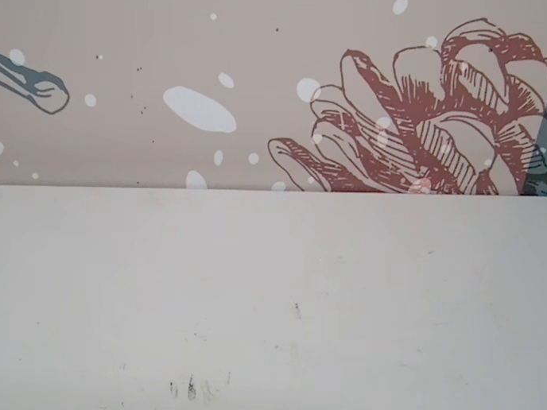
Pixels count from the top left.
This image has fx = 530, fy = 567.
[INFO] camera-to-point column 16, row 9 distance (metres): 0.424
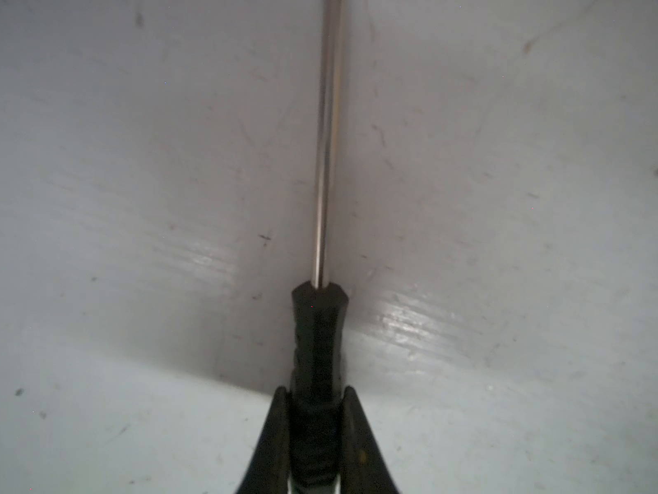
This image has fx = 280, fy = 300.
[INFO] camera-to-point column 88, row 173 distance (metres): 0.069
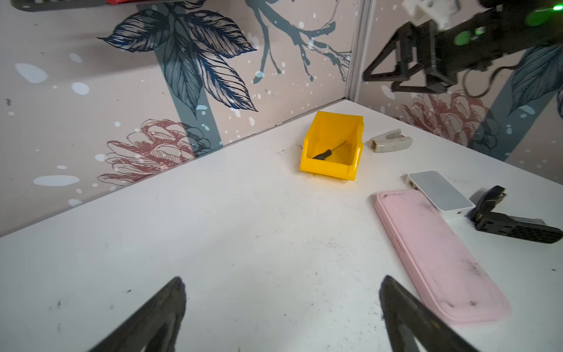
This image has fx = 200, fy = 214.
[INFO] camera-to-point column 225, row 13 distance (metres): 0.473
